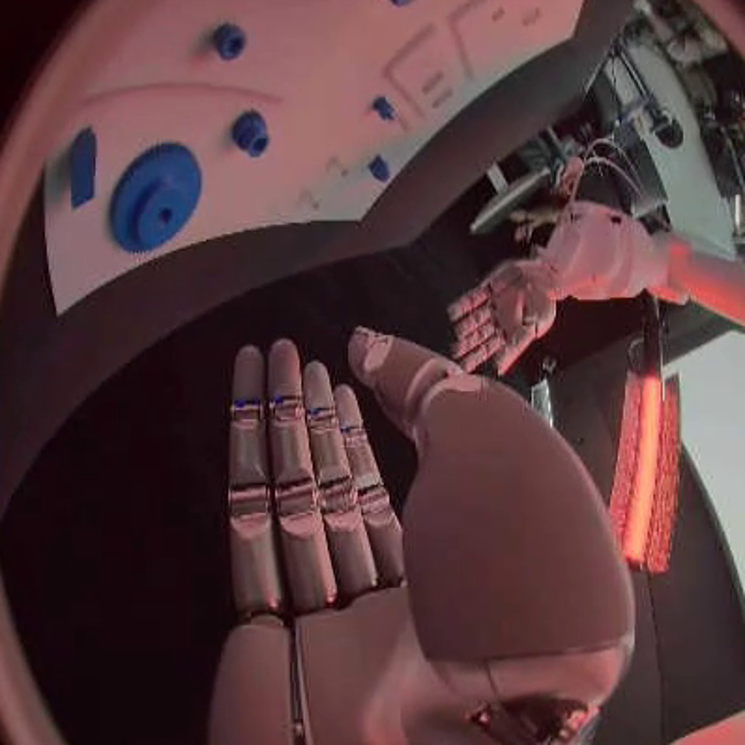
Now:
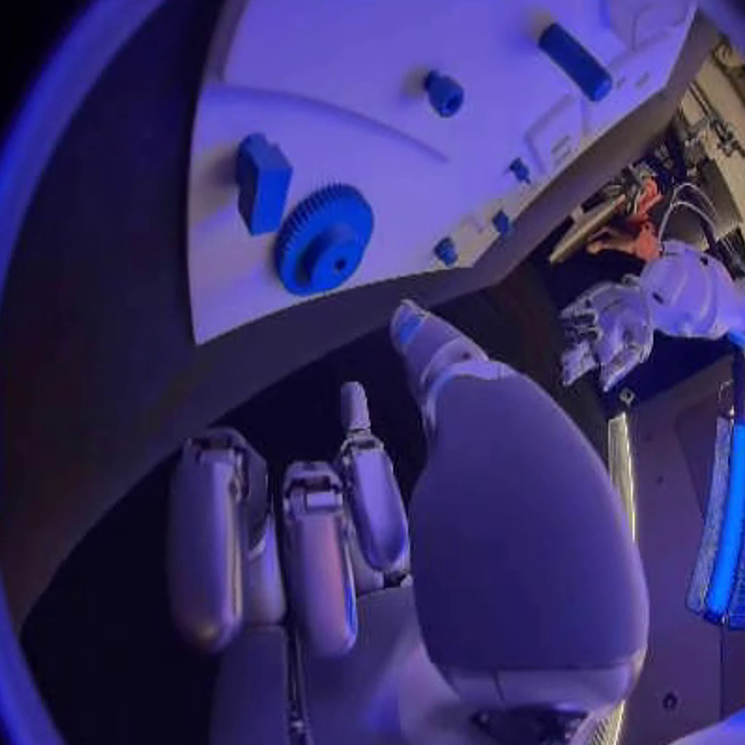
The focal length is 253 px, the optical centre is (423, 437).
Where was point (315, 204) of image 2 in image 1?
[137, 167]
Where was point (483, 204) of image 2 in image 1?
[349, 148]
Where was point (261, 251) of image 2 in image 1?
[99, 220]
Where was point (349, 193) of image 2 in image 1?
[170, 149]
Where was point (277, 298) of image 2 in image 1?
[121, 261]
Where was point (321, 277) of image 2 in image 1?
[147, 231]
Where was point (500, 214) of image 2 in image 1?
[377, 160]
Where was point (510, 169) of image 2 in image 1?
[372, 108]
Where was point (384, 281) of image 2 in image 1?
[243, 232]
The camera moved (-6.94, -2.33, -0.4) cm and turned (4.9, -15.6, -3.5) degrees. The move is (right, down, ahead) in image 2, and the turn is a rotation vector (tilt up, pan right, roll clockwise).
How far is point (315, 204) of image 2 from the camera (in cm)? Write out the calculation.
Same point in image 1: (137, 167)
Lens distortion: too large to triangulate
Depth ≈ 9.7 cm
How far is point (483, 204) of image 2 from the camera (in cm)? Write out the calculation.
Same point in image 1: (349, 148)
Lens distortion: too large to triangulate
Depth ≈ 22.0 cm
